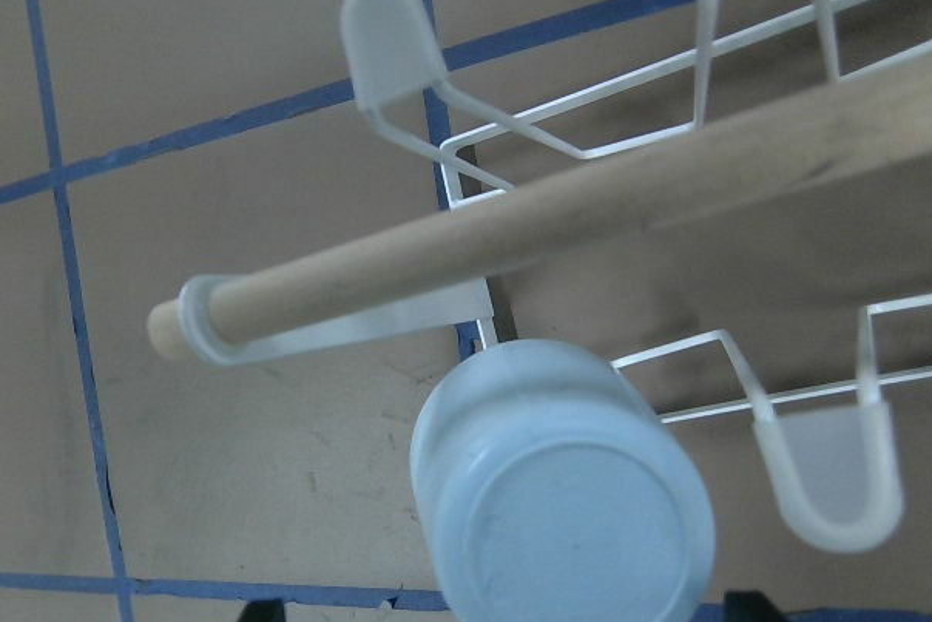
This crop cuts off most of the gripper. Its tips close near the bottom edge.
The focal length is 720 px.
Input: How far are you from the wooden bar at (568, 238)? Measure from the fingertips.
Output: 8.8 centimeters.
